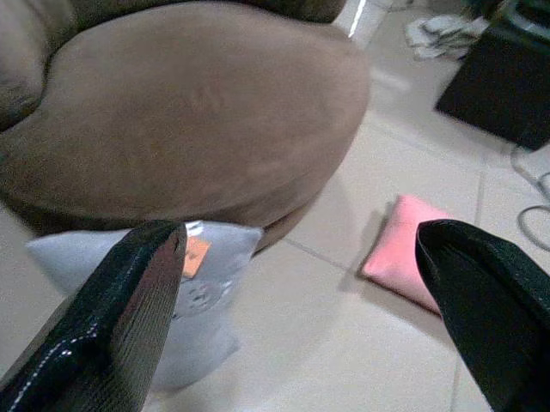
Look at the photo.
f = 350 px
1. Out of point (432, 272) and point (107, 76), which one is the farther away? Reply in plain English.
Point (107, 76) sits farther back.
2. What depth does the camera see point (535, 214) at? Reply in plain English.
It's about 104.1 cm away.
3. Which of point (435, 212) and point (492, 357) is the camera farther from? Reply in plain English.
Point (435, 212) lies farther out.
4. Given point (246, 257) and point (388, 233), return the one farther from the camera. Reply in plain English.
Point (388, 233) is the farther one.
5. Could you tell me how far apart point (388, 233) and point (492, 357) really are? Reply in plain English.
Best guess: 80.7 cm.
6. I need the actual distance from point (107, 76) to point (435, 212), not the on-screen one. Reply in plain English.
About 77.1 cm, straight-line.
